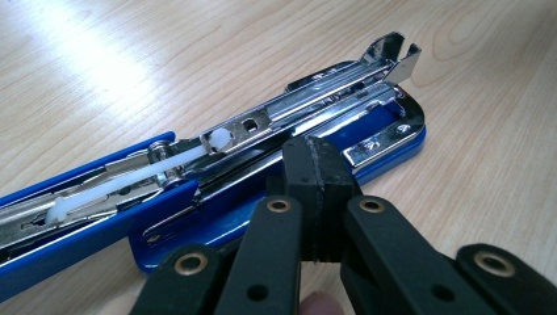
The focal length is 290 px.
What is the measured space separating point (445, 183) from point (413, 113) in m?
0.033

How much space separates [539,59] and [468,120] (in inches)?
2.88

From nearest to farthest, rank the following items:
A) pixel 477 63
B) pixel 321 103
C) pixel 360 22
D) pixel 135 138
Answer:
pixel 321 103, pixel 135 138, pixel 477 63, pixel 360 22

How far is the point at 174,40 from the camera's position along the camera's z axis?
7.38 inches

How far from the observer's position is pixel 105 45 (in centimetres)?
18.6

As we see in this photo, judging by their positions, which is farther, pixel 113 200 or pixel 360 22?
pixel 360 22

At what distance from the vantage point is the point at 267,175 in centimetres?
10.0

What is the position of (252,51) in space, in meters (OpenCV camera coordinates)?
(-0.016, -0.066, 0.178)

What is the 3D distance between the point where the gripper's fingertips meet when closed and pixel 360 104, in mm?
36

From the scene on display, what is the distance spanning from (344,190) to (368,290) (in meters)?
0.024

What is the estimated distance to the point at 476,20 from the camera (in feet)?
0.626

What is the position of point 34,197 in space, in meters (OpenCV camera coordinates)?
(-0.075, 0.012, 0.087)

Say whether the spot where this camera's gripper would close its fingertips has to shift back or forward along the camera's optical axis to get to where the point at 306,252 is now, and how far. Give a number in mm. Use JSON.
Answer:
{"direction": "back", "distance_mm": 33}

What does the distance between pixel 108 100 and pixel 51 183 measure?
8.2 cm

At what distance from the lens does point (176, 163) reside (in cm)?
9.5

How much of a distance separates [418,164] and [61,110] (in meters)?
0.185

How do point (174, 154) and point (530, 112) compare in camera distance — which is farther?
point (530, 112)

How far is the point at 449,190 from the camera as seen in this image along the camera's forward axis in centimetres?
12.1

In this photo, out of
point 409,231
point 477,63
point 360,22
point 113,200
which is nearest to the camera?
point 409,231

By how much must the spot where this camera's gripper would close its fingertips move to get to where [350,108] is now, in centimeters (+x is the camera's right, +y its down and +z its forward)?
(2.0, -2.2, 0.7)

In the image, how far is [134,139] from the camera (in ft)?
0.462

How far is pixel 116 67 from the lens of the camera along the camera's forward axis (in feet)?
0.566

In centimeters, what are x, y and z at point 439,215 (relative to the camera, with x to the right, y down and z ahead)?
(6.5, 2.4, 11.5)

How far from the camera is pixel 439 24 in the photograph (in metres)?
0.190

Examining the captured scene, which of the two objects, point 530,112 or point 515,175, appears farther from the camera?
point 530,112

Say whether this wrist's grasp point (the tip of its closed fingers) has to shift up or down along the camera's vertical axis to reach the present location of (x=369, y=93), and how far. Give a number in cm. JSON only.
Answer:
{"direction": "up", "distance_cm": 2.9}

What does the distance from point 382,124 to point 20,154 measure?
0.562 ft
